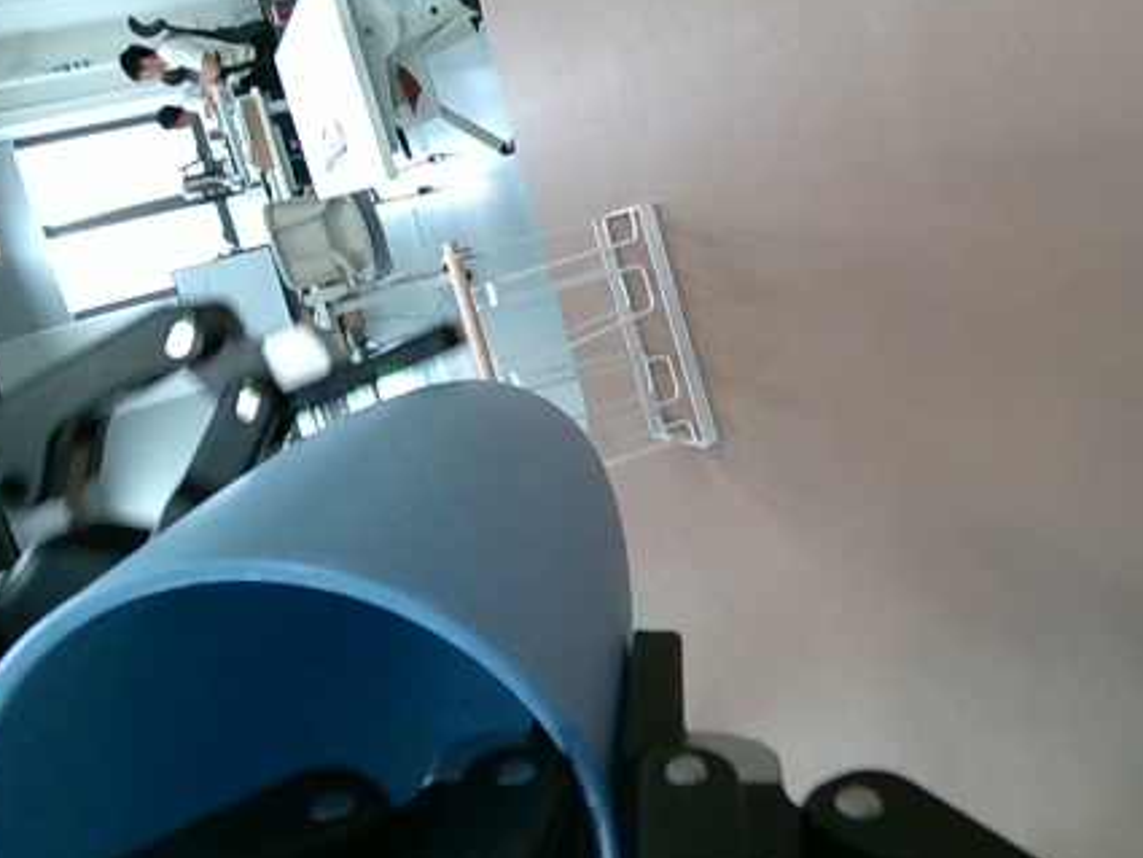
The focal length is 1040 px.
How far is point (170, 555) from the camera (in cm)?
10.9
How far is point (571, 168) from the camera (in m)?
1.11
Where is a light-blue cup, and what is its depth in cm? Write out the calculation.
Pixel: (407, 593)
Endpoints: (21, 640), (623, 670)
Apparent size = √((623 - 21)² + (670 - 640)²) = 603 px
Real size ≈ 6.8 cm
Distance = focal length × real size / apparent size = 1040 × 6.8 / 603 = 11.7 cm
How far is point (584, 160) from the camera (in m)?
1.07
